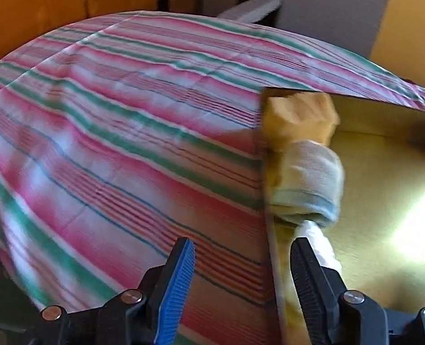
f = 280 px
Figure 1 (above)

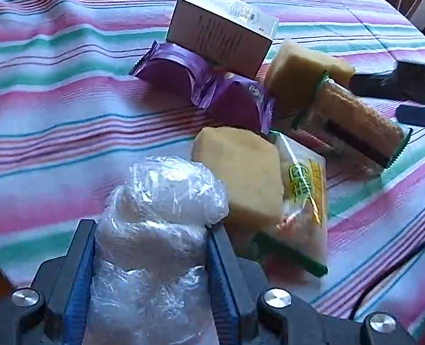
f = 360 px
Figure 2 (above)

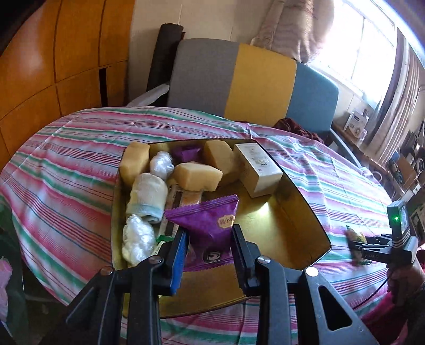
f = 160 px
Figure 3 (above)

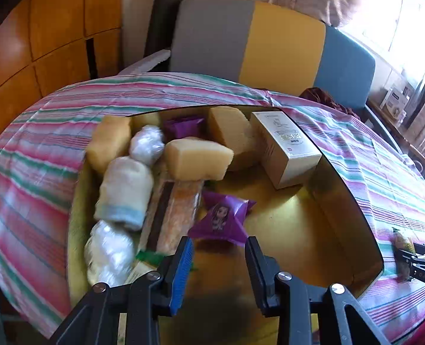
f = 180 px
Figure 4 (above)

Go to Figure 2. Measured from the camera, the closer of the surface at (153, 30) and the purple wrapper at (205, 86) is the purple wrapper at (205, 86).
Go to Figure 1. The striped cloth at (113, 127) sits 0.31 meters from the camera.
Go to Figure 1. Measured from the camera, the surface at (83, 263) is 0.20 meters away.
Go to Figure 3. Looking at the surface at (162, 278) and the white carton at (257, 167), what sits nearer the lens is the surface at (162, 278).
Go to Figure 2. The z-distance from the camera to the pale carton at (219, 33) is 0.32 meters.
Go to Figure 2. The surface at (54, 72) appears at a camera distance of 0.26 meters.
